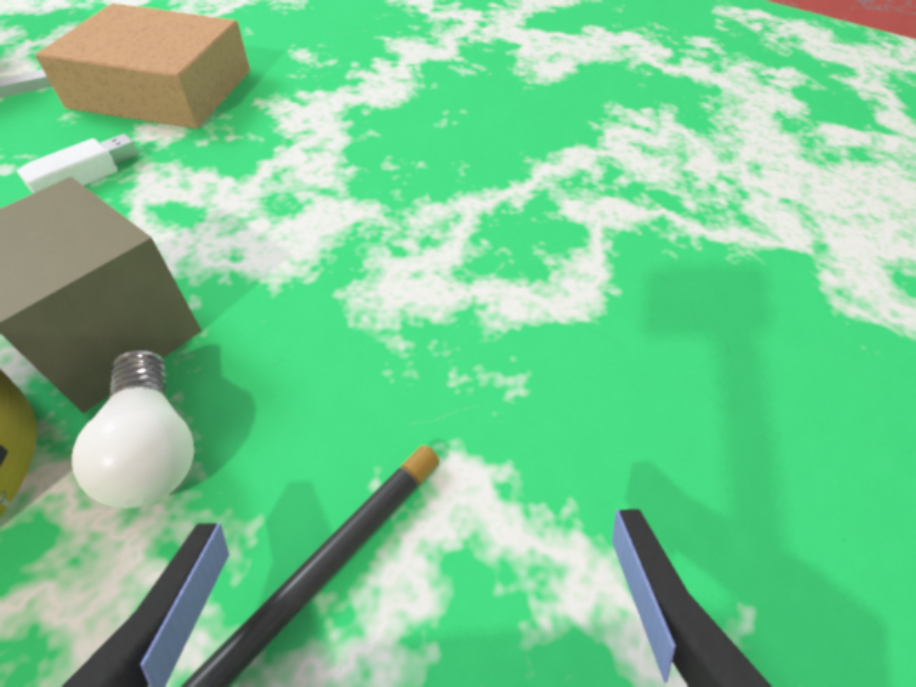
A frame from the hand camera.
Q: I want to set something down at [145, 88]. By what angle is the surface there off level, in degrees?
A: 90
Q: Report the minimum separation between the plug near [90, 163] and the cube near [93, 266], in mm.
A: 63
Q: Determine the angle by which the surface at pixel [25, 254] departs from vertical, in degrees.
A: 90
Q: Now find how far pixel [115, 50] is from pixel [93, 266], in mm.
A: 171
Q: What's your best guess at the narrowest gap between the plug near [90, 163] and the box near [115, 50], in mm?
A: 25
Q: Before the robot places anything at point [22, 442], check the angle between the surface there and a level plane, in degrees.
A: 86
